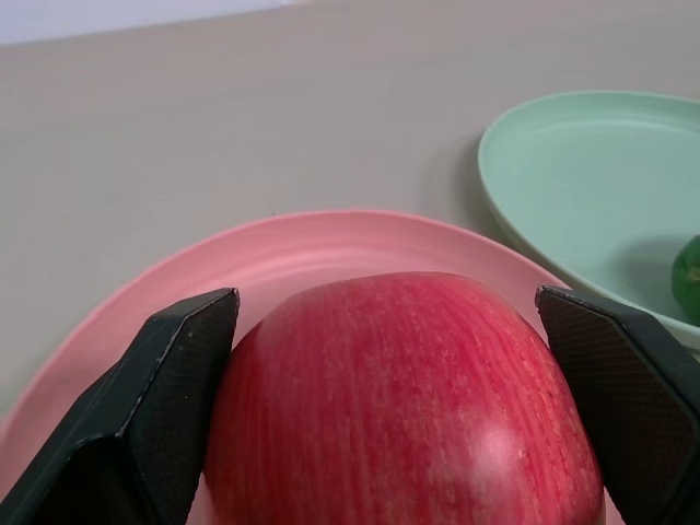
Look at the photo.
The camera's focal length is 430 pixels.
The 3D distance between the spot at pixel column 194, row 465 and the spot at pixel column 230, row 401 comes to 0.5 inches.
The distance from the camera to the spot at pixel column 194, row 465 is 2.9 inches.
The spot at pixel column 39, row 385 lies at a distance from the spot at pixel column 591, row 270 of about 8.7 inches.
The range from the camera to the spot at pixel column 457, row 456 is 2.4 inches.
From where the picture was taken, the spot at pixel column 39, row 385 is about 5.4 inches away.
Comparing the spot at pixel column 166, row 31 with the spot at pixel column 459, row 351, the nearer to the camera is the spot at pixel column 459, row 351.
